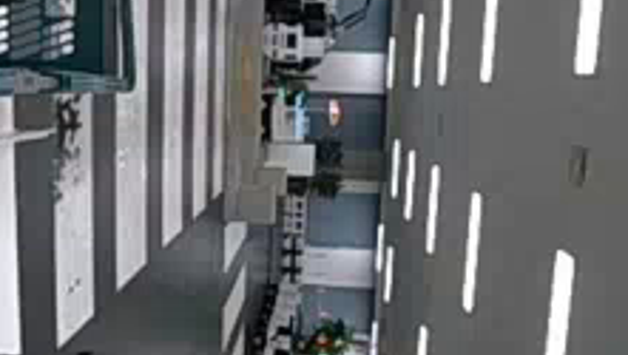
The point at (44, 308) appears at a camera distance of 7.6 feet.
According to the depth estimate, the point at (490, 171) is 20.3 feet from the camera.
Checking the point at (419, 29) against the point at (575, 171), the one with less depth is the point at (575, 171).
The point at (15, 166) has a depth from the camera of 6.7 feet.
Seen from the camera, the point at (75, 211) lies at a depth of 8.5 feet.
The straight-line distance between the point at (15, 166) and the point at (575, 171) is 11.1 feet.
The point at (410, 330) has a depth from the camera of 32.3 feet.
